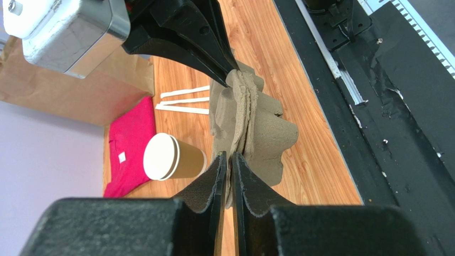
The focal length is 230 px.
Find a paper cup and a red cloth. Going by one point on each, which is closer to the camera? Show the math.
Paper cup: pixel (174, 159), depth: about 41.0 cm
Red cloth: pixel (133, 130), depth: about 67.1 cm
Comparison: 41.0 < 67.1
Answer: paper cup
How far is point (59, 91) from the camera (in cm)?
59.4
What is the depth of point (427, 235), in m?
0.264
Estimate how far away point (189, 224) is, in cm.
4.0
